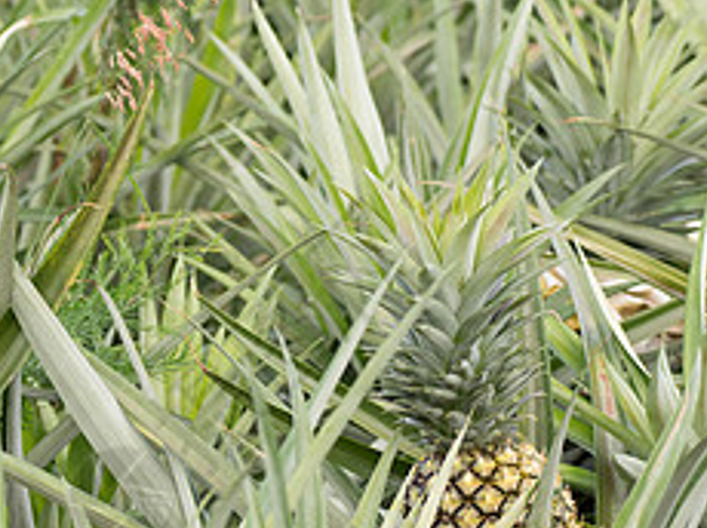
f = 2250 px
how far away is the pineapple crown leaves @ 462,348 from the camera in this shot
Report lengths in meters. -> 1.63 meters
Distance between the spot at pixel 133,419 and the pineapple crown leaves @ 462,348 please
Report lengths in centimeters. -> 25 centimeters
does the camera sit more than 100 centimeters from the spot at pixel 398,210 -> yep
